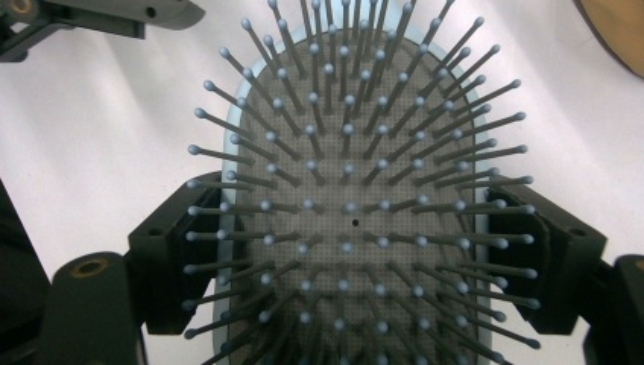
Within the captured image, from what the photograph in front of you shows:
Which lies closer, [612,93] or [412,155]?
[412,155]

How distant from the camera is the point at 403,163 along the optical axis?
0.077 m

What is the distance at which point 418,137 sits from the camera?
0.075 m

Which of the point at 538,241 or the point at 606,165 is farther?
the point at 606,165

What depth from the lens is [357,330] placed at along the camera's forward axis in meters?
0.071

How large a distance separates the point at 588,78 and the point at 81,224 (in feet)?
0.819

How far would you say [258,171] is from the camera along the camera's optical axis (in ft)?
0.252

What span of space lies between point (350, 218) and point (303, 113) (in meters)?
0.027

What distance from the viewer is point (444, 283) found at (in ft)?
0.241

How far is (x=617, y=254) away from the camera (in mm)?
145

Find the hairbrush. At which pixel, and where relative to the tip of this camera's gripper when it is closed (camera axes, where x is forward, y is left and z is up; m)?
[353,221], offset (-0.038, 0.002, -0.002)

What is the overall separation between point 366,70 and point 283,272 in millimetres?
49

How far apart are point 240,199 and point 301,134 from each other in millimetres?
21

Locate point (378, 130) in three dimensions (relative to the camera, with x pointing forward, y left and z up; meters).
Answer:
(0.073, -0.013, 0.012)

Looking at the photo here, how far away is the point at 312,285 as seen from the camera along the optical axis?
0.072 m

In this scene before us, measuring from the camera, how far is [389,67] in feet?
0.261

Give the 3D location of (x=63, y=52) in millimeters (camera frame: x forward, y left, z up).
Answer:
(165, 130, 65)
